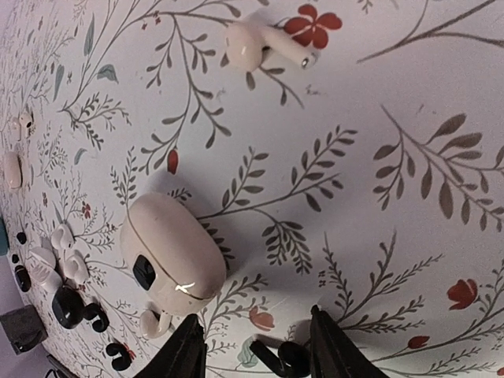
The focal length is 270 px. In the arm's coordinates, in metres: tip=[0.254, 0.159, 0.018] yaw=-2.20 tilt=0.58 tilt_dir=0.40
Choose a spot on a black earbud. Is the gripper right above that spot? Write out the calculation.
Black earbud: at (93, 310)
Where the gripper would land: (270, 309)
Gap right in the image ≈ -0.158 m
Gap up in the image ≈ -0.060 m
Image right, in the arm's axes = (cos(yaw), sin(yaw)) = (cos(-2.20), sin(-2.20)) = (-0.589, -0.808)
Image up, in the arm's axes = (-sin(yaw), cos(yaw)) = (0.808, -0.589)
Move = gap right × image right + gap up × image up = -0.158 × (-0.589, -0.808) + (-0.060) × (0.808, -0.589) = (0.045, 0.163) m
Goal = tip + move = (0.254, 0.159) + (0.045, 0.163) = (0.299, 0.322) m
Distance to move = √(0.045² + 0.163²) = 0.169 m
Lined up (within 0.02 m)? 0.169 ≥ 0.02, so no
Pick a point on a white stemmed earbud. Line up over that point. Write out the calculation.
White stemmed earbud: at (247, 38)
Where the gripper would land: (270, 309)
Gap right in the image ≈ -0.001 m
Gap up in the image ≈ 0.101 m
Image right, in the arm's axes = (cos(yaw), sin(yaw)) = (cos(-2.20), sin(-2.20)) = (-0.589, -0.808)
Image up, in the arm's axes = (-sin(yaw), cos(yaw)) = (0.808, -0.589)
Move = gap right × image right + gap up × image up = -0.001 × (-0.589, -0.808) + 0.101 × (0.808, -0.589) = (0.082, -0.059) m
Goal = tip + move = (0.254, 0.159) + (0.082, -0.059) = (0.336, 0.100) m
Distance to move = √(0.082² + (-0.059)²) = 0.101 m
Lined up before the move (within 0.02 m)? 0.101 ≥ 0.02, so no
